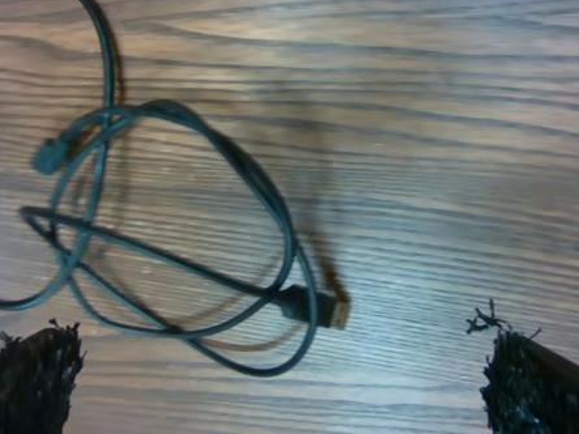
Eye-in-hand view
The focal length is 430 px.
Along the line the hand is pointing, how far ahead of the fingertips does the small plug at (293, 301) lie? I need it in inches. Leave out the unit.
Answer:
3.7
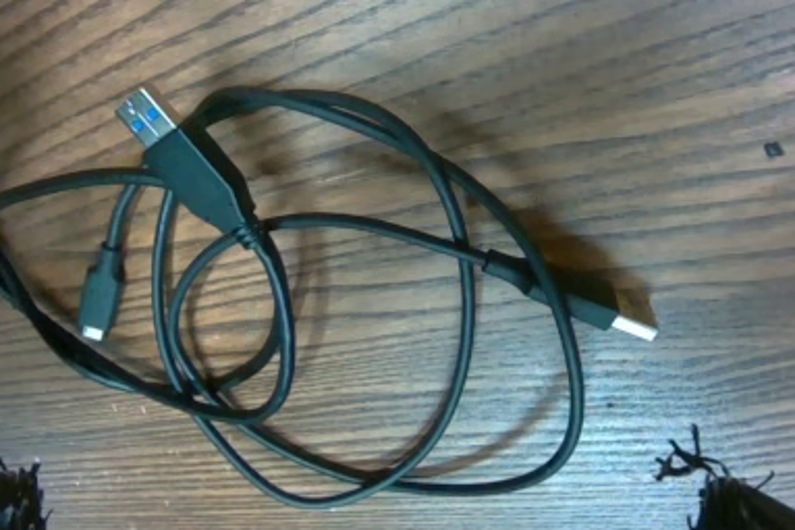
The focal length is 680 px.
Along the line the hand is pointing, how far ahead of the fingertips does the small plug at (102, 285) lie? I need it in inches. Leave out the unit.
Answer:
5.2
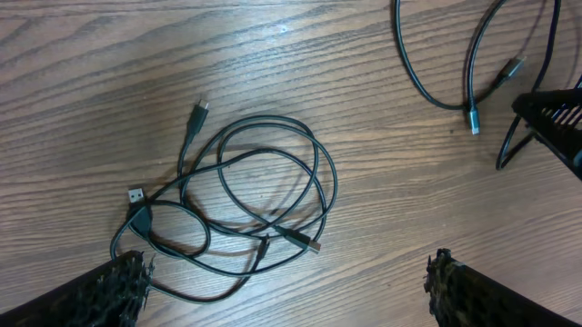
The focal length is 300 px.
Along the line the hand is pointing, how far ahead of the fingertips does the small plug at (294, 236) lie? I need it in inches. Leave out the unit.
Answer:
6.5
